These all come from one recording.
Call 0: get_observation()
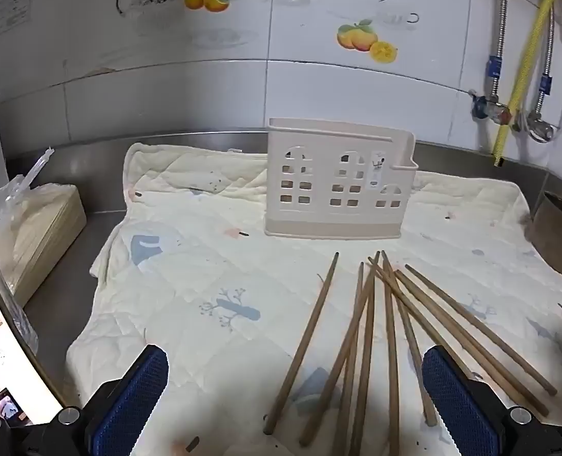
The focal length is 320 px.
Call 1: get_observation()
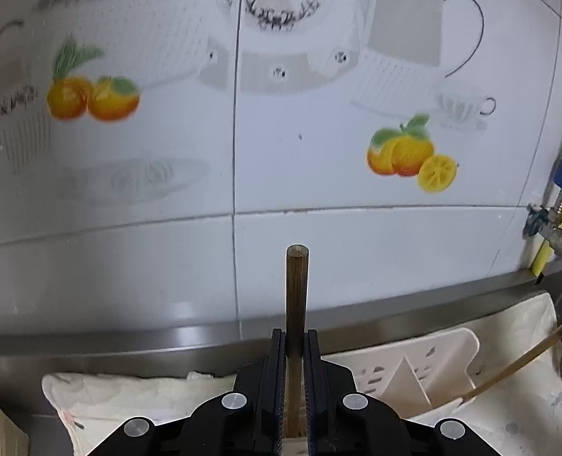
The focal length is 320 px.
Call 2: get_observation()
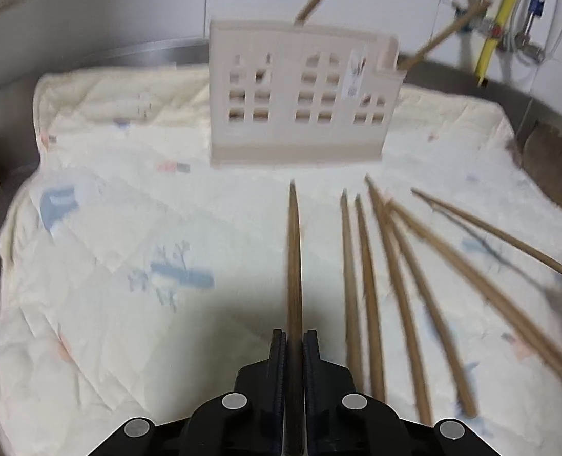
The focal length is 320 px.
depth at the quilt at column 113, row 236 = 220 mm
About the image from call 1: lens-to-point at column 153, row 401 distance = 240 mm
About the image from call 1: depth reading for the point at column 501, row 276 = 362 mm
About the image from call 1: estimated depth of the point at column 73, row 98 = 156 mm
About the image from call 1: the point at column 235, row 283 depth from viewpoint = 263 mm
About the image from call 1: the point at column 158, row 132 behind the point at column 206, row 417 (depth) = 118 mm
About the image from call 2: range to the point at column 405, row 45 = 390 mm
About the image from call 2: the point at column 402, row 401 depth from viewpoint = 144 mm
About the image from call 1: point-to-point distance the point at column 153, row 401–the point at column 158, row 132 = 228 mm
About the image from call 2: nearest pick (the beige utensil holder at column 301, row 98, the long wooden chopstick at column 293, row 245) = the long wooden chopstick
